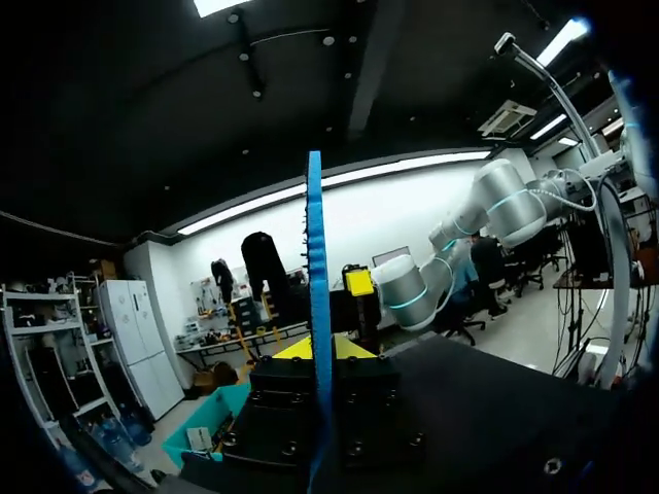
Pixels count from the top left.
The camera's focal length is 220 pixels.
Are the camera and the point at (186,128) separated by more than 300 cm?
no
